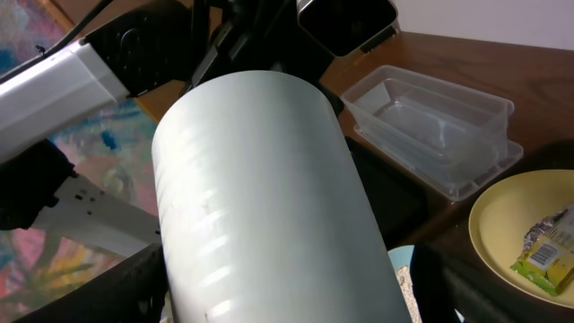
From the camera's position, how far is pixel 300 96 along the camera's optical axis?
3.86 inches

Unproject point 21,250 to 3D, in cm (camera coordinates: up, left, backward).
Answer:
(-32.0, 92.6, -101.8)

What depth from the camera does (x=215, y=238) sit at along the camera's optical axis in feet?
0.24

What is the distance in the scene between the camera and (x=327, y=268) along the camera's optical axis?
0.222 feet

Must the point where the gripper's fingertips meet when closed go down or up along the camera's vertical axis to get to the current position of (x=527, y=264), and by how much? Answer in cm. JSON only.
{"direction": "down", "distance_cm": 8.4}

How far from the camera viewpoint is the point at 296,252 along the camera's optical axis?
2.69 inches

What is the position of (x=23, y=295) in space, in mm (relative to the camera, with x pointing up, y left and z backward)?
(-502, 966, -1071)

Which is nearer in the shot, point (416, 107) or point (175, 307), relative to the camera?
point (175, 307)

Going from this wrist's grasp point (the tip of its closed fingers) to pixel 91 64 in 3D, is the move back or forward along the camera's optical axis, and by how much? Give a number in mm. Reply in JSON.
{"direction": "forward", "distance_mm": 135}

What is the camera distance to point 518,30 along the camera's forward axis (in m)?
0.60

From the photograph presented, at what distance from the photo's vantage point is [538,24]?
22.15 inches

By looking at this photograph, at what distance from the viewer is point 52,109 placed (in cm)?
25.7

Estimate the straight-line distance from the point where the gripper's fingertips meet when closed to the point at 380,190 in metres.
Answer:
0.48

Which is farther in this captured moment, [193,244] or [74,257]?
[74,257]

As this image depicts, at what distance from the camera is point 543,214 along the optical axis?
37.1 cm

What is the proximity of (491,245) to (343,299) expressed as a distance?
416 millimetres

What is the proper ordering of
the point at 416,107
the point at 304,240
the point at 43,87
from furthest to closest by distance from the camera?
1. the point at 416,107
2. the point at 43,87
3. the point at 304,240

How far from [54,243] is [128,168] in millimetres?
425

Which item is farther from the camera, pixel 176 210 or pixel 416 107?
pixel 416 107

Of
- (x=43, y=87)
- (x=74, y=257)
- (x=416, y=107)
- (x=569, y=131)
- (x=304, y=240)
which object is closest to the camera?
(x=304, y=240)

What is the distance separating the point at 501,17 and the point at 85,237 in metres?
0.86

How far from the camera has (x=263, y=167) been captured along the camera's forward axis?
0.258 ft

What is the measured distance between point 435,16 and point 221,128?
0.91 meters

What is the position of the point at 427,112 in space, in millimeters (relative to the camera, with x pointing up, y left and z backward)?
(99, -299, -605)

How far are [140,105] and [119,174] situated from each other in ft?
0.82

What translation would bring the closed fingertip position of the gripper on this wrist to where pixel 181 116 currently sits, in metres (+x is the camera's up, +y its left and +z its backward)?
(0.050, 0.034, -0.003)

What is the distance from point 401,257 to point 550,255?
159 mm
